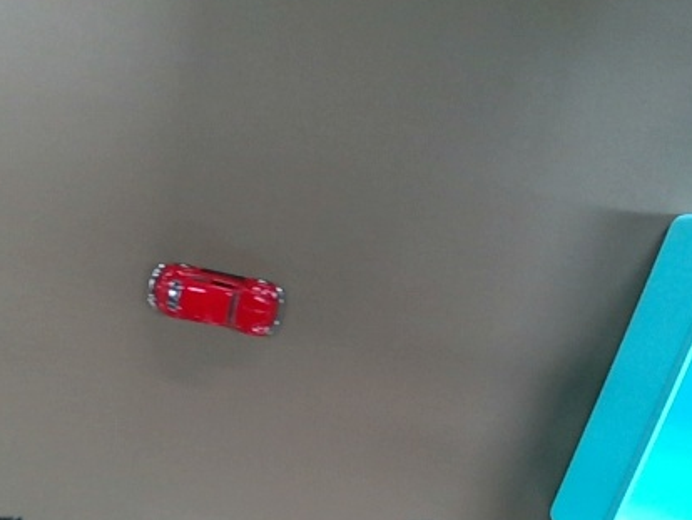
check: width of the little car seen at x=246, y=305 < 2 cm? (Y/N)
N.
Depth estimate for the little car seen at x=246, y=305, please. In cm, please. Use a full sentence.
The z-distance from the camera to the little car seen at x=246, y=305 is 51.9 cm.
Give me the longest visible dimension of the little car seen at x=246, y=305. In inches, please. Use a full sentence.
At full length, the little car seen at x=246, y=305 measures close to 4.4 in.
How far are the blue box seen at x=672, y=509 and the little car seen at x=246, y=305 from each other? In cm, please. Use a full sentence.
The 3D distance between the blue box seen at x=672, y=509 and the little car seen at x=246, y=305 comes to 45.4 cm.
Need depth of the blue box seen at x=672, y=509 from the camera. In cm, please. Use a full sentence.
In this image, the depth of the blue box seen at x=672, y=509 is roughly 60.6 cm.
